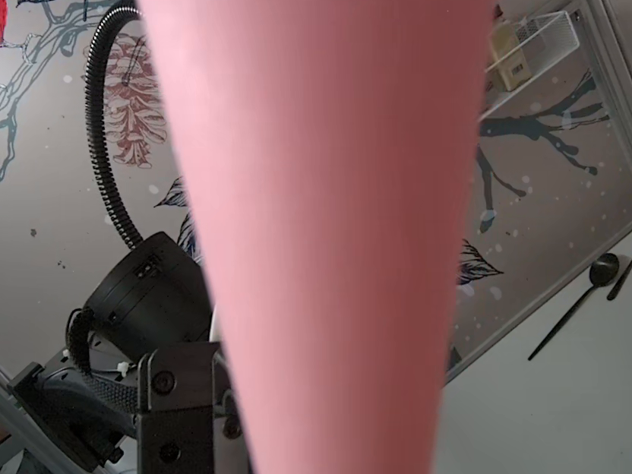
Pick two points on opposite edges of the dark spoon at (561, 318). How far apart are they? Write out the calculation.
Actual span ≈ 20.1 cm
Opposite edges: (527, 358), (616, 256)
Span in pixels = √((616 − 527)² + (358 − 256)²) = 135 px
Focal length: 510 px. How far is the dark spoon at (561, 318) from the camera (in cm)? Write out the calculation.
Depth = focal length × actual span / span in pixels = 510 × 20.1 / 135 = 75.9 cm
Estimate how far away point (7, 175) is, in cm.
68.0
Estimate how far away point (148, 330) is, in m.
0.249
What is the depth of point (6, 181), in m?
0.681
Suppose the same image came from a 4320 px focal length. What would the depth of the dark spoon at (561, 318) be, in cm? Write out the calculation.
Depth = focal length × actual span / span in pixels = 4320 × 20.1 / 135 = 643.2 cm
